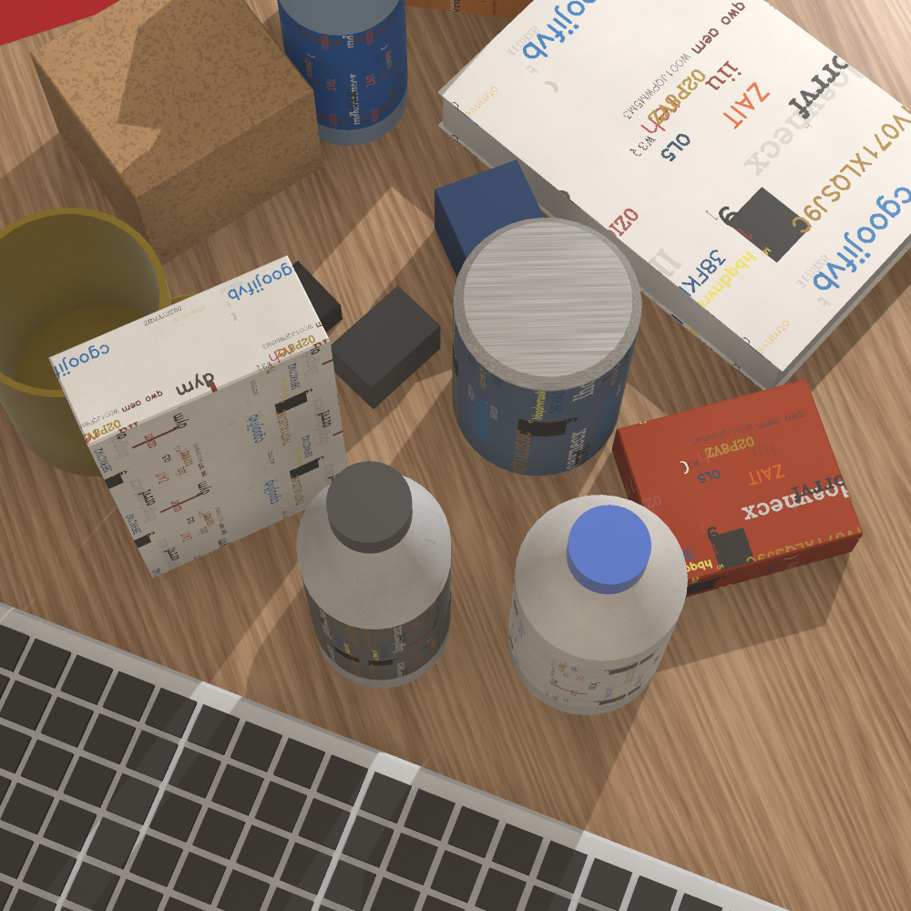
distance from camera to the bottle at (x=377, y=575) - 722 mm.
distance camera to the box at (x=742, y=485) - 846 mm.
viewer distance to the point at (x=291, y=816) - 809 mm.
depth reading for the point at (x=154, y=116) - 855 mm.
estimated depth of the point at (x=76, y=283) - 874 mm.
